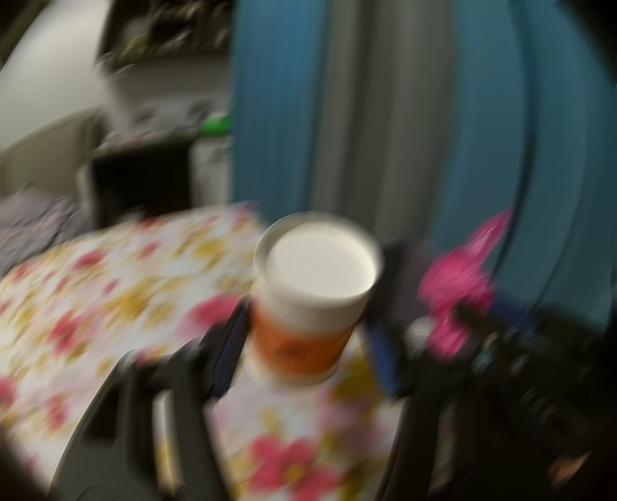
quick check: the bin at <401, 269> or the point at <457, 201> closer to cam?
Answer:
The point at <457, 201> is nearer the lens.
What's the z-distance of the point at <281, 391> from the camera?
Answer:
It's 20.3 cm away.
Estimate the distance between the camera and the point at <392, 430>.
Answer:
Looks like 16.3 cm.
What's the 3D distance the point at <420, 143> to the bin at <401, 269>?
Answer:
My estimate is 24.7 cm.
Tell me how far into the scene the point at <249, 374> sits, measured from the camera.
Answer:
The depth is 21.5 cm.
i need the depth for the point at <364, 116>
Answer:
That's 39.3 cm.
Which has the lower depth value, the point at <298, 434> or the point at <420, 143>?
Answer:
The point at <298, 434> is closest.
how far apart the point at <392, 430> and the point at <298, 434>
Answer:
9.2 cm
